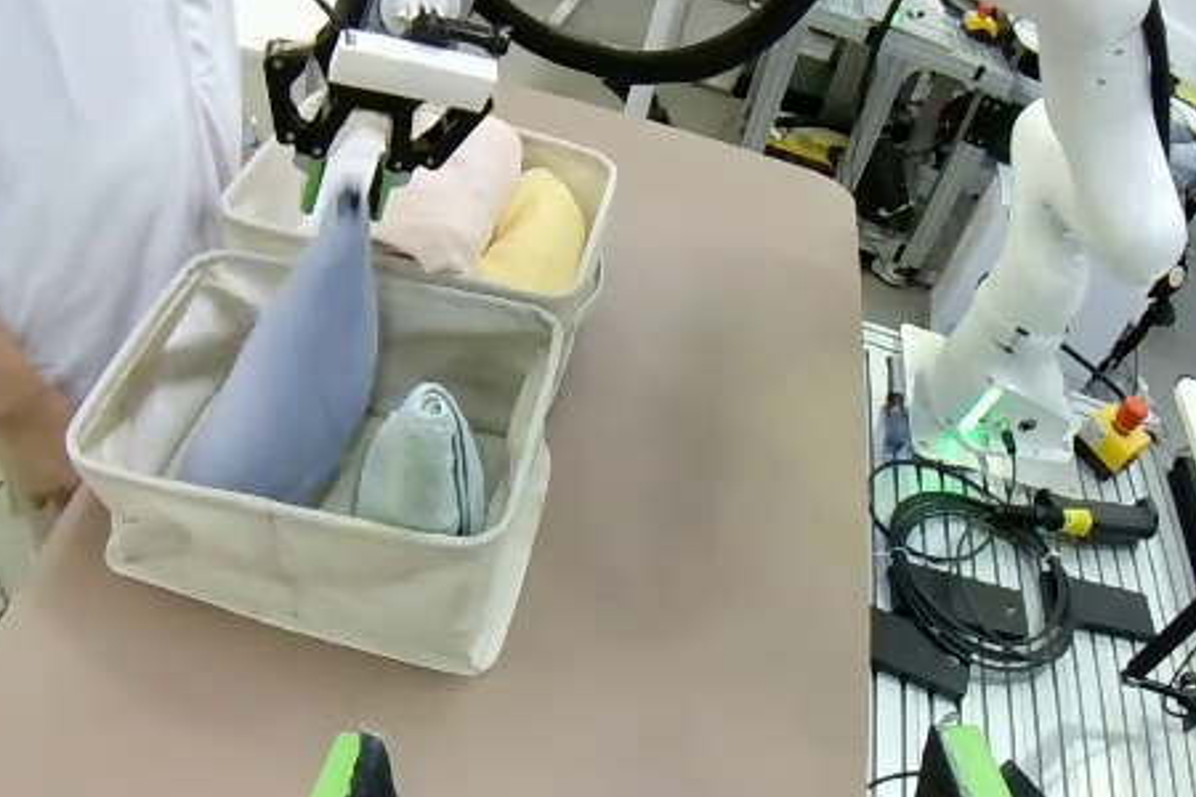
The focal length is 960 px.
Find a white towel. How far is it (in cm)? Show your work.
Position in the image: (421, 474)
Edges: (371, 447), (481, 467)
Size in pixels = √((481 - 371)² + (467 - 447)²) = 112 px
Actual size ≈ 6.2 cm
Distance = focal length · actual size / size in pixels = 960 · 6.2 / 112 = 53.1 cm
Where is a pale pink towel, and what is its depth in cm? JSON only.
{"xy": [439, 216], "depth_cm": 66.4}
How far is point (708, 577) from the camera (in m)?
0.711
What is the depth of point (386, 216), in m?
0.652
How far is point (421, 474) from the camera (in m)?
0.510
